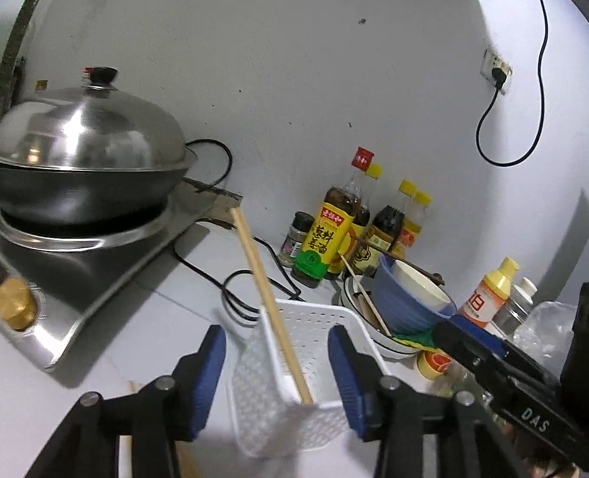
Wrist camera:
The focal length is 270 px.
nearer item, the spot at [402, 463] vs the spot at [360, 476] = spot at [402, 463]
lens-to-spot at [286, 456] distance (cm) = 18.9
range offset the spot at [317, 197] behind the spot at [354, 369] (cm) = 46.7
